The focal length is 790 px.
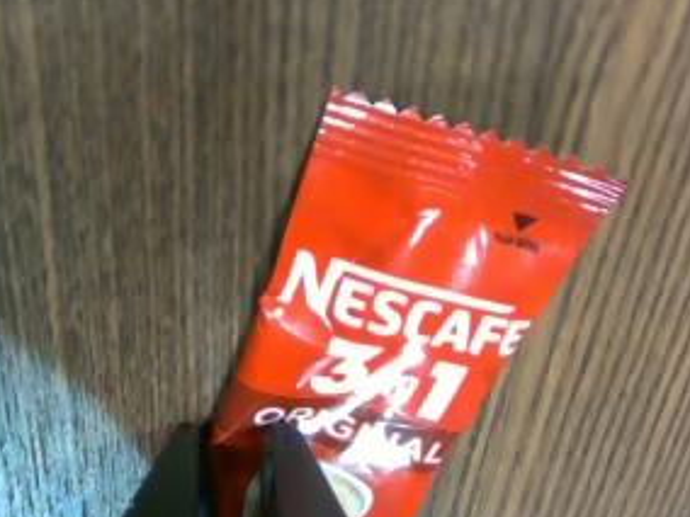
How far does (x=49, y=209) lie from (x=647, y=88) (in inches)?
2.80

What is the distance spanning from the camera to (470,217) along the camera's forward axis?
0.305 ft

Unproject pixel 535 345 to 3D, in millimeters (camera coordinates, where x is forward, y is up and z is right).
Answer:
(113, -12, 26)

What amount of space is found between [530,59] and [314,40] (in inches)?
1.03

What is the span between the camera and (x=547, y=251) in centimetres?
10.1

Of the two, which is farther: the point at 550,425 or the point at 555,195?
the point at 550,425

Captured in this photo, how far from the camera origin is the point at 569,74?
0.306ft

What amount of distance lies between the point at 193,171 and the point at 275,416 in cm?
3.3

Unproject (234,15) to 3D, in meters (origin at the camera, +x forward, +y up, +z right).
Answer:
(0.074, 0.024, -0.011)

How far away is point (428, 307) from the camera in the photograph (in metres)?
0.097

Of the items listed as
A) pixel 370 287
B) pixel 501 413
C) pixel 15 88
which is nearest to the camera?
pixel 15 88

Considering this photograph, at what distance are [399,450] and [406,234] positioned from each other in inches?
1.24

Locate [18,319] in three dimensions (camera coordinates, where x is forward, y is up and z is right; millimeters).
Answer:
(82, -7, -35)

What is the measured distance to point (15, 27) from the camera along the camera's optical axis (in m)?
0.067

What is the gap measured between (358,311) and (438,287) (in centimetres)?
1.0

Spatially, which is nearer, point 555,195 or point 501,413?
point 555,195

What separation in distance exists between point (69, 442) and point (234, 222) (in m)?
0.034

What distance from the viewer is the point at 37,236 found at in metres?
0.078

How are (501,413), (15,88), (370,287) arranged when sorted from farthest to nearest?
(501,413), (370,287), (15,88)

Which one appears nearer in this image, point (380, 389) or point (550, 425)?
point (380, 389)

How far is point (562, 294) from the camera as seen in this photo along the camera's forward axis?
0.110 m

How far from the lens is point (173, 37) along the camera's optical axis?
0.073 meters

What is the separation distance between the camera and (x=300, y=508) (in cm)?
7.4
